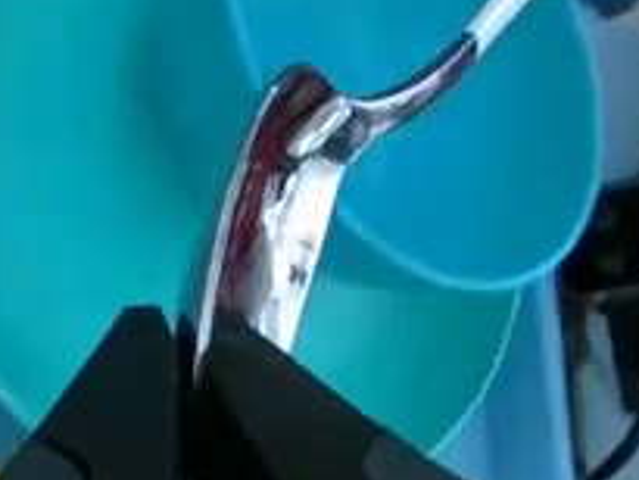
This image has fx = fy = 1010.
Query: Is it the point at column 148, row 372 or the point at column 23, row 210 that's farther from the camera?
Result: the point at column 23, row 210
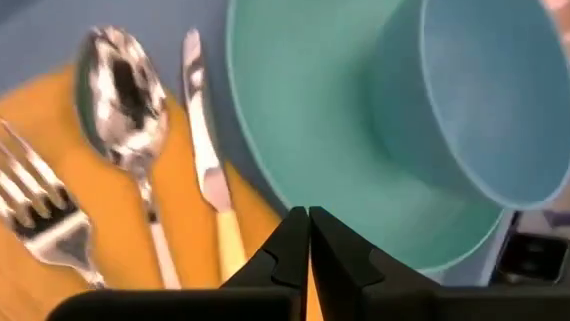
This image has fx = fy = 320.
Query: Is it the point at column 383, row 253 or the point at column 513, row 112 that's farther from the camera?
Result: the point at column 513, row 112
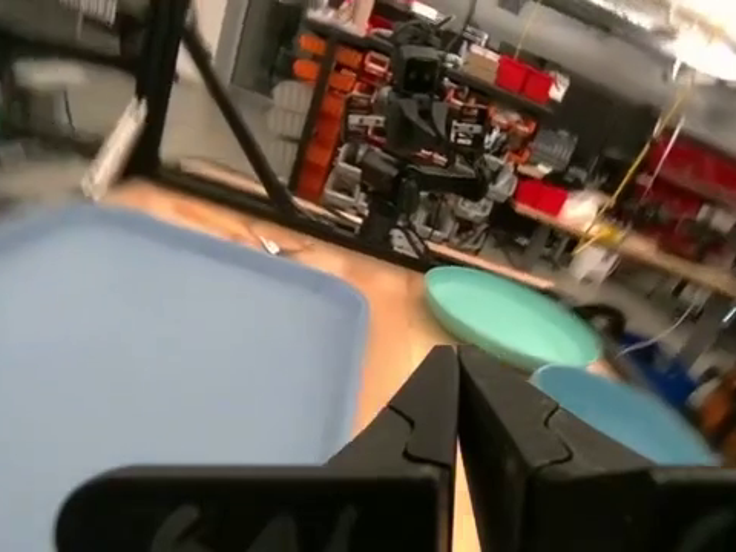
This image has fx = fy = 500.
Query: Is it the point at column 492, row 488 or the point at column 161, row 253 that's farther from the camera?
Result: the point at column 161, row 253
